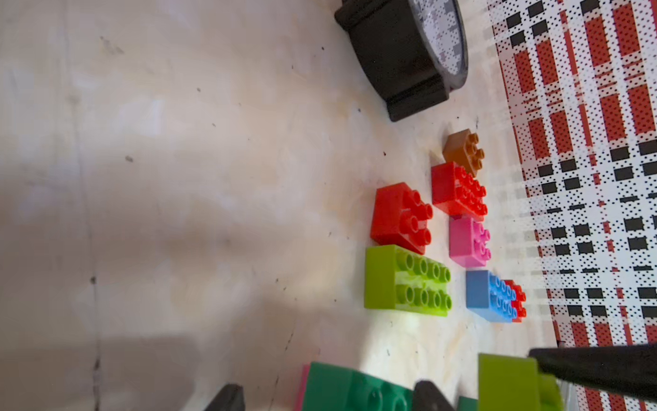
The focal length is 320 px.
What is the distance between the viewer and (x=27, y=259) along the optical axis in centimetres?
7.7

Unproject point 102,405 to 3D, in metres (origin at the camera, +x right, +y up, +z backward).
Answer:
(-0.061, -0.050, -0.083)

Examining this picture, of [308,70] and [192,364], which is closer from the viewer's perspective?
[192,364]

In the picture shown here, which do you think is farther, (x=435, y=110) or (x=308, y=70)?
(x=435, y=110)

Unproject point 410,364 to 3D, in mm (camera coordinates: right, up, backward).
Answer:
(51, -93, -197)

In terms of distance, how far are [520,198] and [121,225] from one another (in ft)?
1.79

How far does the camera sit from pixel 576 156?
560mm

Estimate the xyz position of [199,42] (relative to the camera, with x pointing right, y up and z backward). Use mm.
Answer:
(-49, 58, -124)

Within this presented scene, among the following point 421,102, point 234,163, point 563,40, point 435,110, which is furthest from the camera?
point 563,40

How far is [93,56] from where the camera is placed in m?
0.10

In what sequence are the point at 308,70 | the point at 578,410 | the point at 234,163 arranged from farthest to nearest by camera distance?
the point at 578,410 > the point at 308,70 > the point at 234,163

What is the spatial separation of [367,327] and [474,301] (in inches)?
5.88

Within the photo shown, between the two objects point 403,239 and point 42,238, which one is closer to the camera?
point 42,238

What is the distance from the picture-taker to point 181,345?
0.329 feet

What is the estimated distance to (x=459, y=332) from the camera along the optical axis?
0.848 ft

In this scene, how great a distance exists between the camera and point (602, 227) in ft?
1.81

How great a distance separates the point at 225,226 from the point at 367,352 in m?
0.10

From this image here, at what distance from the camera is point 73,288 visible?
8.3cm

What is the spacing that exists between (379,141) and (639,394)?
0.531 feet

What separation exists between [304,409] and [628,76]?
667 millimetres

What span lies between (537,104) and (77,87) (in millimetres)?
677

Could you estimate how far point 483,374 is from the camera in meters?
0.12

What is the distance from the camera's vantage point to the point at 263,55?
0.15m
